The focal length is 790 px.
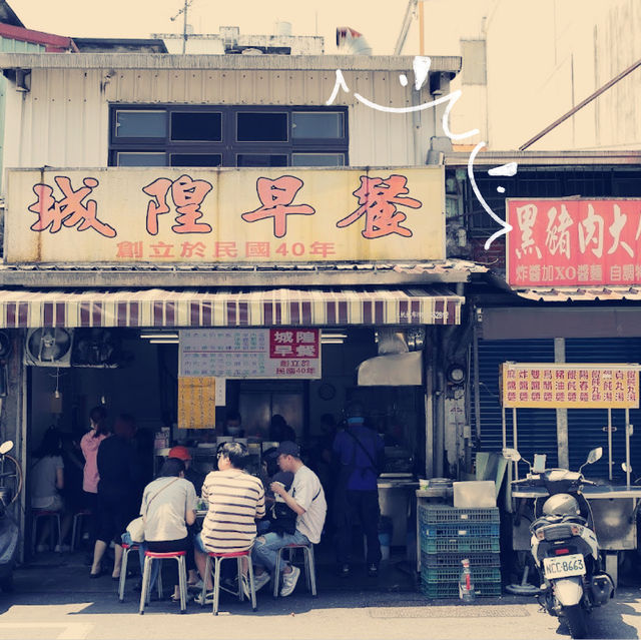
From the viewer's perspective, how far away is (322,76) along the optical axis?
11.3m

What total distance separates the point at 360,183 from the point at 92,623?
590cm

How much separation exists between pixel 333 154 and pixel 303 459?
4887 mm

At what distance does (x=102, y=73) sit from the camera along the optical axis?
11.2 m

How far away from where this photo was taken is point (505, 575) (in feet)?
31.1

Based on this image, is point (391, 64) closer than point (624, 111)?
Yes

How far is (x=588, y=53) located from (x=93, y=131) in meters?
9.34

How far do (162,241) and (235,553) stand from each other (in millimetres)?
3969

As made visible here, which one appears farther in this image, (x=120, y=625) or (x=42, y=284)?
(x=42, y=284)

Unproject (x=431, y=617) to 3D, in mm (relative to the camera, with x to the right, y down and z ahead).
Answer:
(1147, 3083, 8188)

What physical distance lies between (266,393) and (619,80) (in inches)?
331

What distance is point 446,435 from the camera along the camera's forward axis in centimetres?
1041

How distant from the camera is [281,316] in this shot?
9.05m

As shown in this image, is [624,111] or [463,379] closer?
[463,379]

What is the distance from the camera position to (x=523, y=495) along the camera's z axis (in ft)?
29.6

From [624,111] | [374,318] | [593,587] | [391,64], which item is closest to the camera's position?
[593,587]

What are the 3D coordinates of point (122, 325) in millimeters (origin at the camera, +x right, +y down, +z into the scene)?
(-2230, 56, 8906)

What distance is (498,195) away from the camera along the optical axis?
10977 millimetres

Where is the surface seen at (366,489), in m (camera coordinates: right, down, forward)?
(0.58, 2.15, 10.05)

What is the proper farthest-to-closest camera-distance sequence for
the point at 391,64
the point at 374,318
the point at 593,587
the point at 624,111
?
the point at 624,111, the point at 391,64, the point at 374,318, the point at 593,587

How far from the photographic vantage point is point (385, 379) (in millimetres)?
10688

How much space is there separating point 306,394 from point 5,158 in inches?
281

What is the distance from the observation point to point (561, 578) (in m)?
7.34
